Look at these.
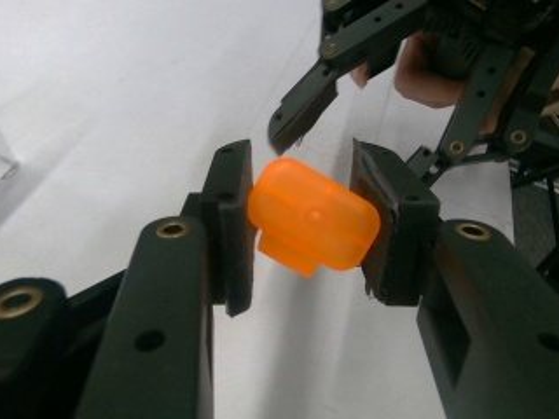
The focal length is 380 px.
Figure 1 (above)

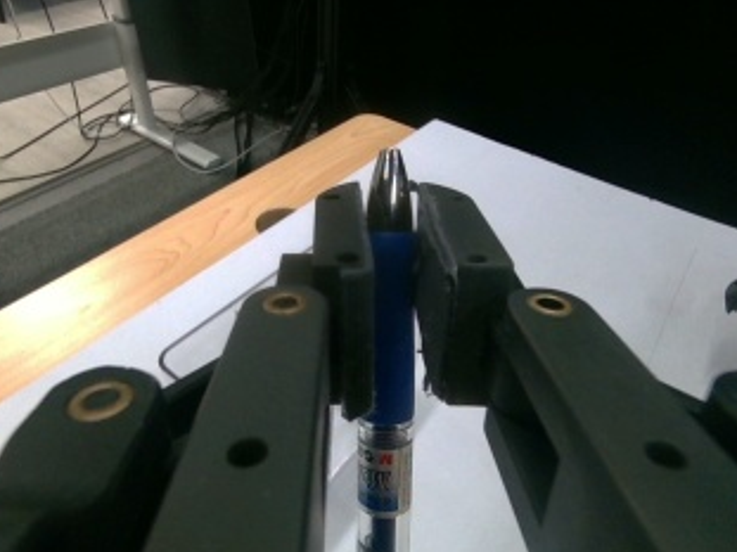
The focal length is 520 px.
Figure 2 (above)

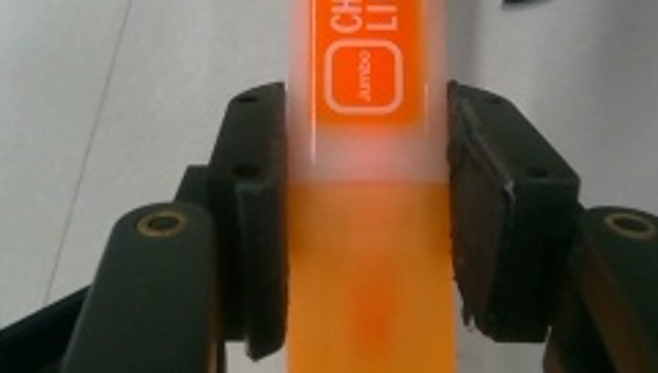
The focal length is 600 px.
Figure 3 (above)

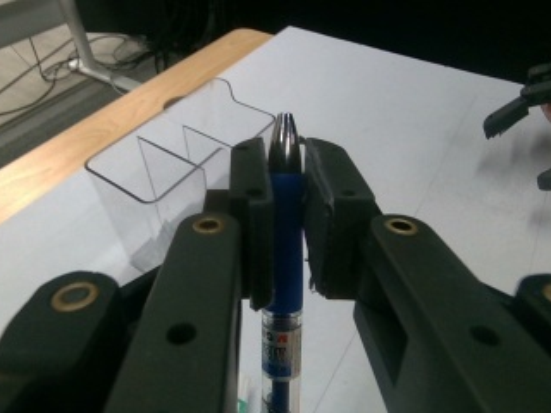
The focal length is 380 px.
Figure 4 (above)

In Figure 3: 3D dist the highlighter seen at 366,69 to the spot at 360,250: 0.027 m
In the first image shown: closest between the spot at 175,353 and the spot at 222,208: the spot at 175,353
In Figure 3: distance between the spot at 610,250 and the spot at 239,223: 0.043 m
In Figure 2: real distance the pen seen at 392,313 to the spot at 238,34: 1.856 m
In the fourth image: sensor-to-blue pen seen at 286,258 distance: 0.107 m
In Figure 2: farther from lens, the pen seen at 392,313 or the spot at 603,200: the spot at 603,200
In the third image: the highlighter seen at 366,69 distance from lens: 0.088 m
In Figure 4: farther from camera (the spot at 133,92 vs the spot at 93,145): the spot at 133,92
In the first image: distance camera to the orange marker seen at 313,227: 0.085 m
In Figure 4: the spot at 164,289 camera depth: 0.060 m
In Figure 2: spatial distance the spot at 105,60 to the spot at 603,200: 1.724 m
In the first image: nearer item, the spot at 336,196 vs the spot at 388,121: the spot at 336,196
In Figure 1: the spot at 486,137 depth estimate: 0.152 m
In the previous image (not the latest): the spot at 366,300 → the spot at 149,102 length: 0.097 m
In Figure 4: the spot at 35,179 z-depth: 0.383 m
